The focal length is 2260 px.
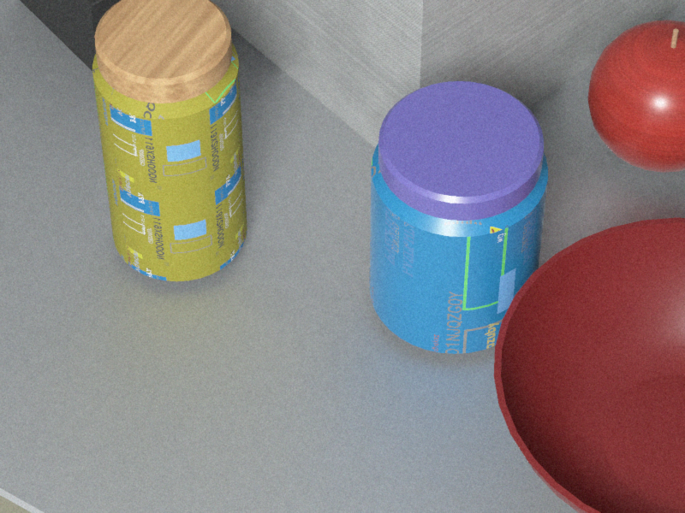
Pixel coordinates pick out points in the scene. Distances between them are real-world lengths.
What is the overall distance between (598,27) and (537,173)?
0.186 m

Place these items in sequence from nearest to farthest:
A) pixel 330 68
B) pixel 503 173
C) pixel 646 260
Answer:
1. pixel 503 173
2. pixel 646 260
3. pixel 330 68

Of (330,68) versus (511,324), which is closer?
(511,324)

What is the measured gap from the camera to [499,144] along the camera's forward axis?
0.955m

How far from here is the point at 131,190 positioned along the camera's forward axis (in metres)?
0.997

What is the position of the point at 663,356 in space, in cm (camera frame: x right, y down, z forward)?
(14.4, 4.5, 101.2)

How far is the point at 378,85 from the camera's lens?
1063 millimetres

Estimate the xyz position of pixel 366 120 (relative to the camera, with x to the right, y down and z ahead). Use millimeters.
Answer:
(11, -66, 1091)

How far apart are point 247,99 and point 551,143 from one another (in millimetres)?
152

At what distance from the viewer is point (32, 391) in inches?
39.66

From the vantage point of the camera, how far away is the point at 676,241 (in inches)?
39.53

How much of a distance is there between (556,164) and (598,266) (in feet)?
0.344

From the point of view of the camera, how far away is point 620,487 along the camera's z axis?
0.969 metres

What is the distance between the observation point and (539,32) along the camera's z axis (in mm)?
1078

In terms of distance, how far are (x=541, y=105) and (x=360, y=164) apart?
98 mm

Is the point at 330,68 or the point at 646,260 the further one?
the point at 330,68

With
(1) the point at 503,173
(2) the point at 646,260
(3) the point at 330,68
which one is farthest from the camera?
(3) the point at 330,68

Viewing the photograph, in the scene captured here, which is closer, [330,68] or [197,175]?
[197,175]

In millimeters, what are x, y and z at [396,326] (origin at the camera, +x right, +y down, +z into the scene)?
(24, 31, 1015)

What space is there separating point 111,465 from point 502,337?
7.05 inches

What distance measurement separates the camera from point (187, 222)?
100.8 cm

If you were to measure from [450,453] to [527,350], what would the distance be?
56 mm

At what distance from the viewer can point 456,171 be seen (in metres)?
0.946
